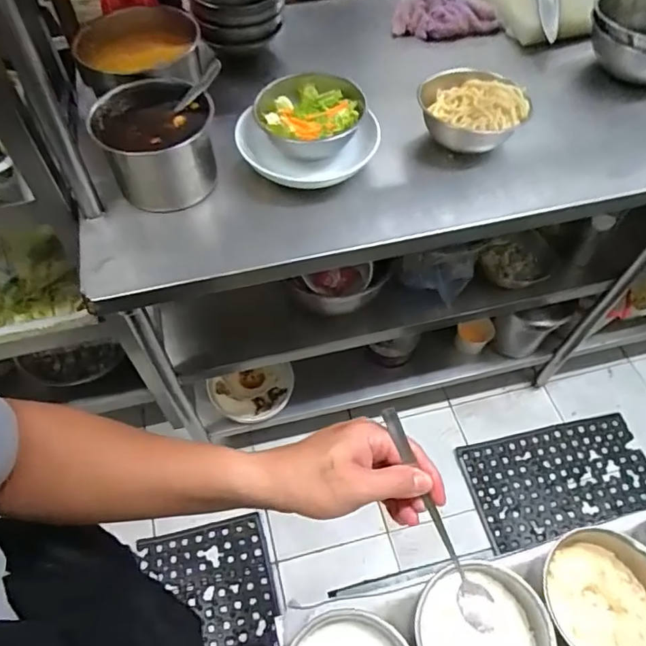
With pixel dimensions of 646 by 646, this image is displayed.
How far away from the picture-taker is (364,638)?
46.1 centimetres

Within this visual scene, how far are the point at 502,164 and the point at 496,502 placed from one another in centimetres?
94.8

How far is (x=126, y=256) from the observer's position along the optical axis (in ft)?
2.45

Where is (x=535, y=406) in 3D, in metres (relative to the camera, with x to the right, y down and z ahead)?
(0.646, 0.257, 1.579)

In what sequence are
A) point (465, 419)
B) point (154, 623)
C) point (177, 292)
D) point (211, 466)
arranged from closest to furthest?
point (211, 466) → point (154, 623) → point (177, 292) → point (465, 419)

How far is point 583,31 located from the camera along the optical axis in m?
1.03

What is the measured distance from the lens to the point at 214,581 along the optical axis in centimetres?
127.9

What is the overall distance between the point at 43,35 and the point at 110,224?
0.45 meters

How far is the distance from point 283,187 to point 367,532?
967 mm

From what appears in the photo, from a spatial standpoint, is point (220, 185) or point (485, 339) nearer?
point (220, 185)

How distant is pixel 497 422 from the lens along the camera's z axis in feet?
5.05

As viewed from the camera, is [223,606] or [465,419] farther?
[465,419]

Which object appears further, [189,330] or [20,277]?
[189,330]

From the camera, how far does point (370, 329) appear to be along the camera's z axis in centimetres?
108.5

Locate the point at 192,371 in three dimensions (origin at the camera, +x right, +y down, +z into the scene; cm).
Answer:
(-26.6, 9.9, 102.5)

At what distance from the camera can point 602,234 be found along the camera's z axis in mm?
1095

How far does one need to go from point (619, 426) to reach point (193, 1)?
1534 millimetres

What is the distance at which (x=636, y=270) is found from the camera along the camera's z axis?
114.5 cm

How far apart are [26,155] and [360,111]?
49.9 centimetres

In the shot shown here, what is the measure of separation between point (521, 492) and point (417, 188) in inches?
38.95

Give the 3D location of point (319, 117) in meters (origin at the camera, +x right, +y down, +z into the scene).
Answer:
(-0.007, -0.324, 0.824)

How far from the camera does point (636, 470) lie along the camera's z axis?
4.830 feet

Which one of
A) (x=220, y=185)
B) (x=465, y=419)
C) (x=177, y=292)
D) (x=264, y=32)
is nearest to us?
(x=177, y=292)
